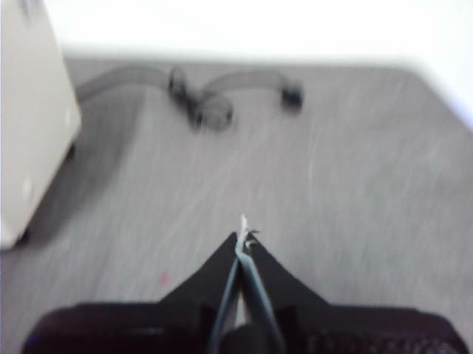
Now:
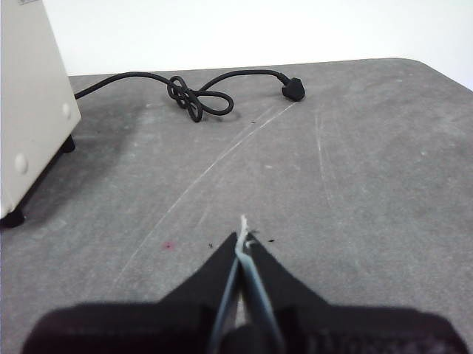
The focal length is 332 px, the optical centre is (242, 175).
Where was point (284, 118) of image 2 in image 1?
[279, 134]
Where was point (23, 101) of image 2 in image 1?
[29, 129]
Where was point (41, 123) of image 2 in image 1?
[45, 145]
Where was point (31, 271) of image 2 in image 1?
[39, 297]
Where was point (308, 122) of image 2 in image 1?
[302, 142]
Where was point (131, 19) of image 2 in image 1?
[132, 8]
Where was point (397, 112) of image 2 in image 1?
[388, 137]
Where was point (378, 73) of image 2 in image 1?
[376, 85]
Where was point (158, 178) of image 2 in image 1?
[156, 199]
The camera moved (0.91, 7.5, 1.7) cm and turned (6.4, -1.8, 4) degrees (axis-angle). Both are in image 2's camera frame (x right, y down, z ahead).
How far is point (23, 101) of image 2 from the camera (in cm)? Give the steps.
Same point in image 1: (29, 129)
Lens distortion: small
Without the rotation = (29, 129) rotated by (-6.4, 1.8, -4) degrees = (43, 181)
Parallax in y = 181 - 101 = 80 px
Pixels from centre = 181 - 175 = 6 px
Depth = (focal length * move down - pixels from centre * move ahead) / parallax = (332 * 7.5 - 6 * 1.7) / 80 = (2490 - 10.2) / 80 = 2479.8 / 80 = 31.0 cm
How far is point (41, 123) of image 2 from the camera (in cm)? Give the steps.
Same point in image 1: (45, 145)
Lens distortion: small
Without the rotation = (45, 145) rotated by (-6.4, 1.8, -4) degrees = (59, 196)
Parallax in y = 196 - 123 = 73 px
Pixels from centre = 196 - 175 = 21 px
Depth = (focal length * move down - pixels from centre * move ahead) / parallax = (332 * 7.5 - 21 * 1.7) / 73 = (2490 - 35.7) / 73 = 2454.3 / 73 = 33.6 cm
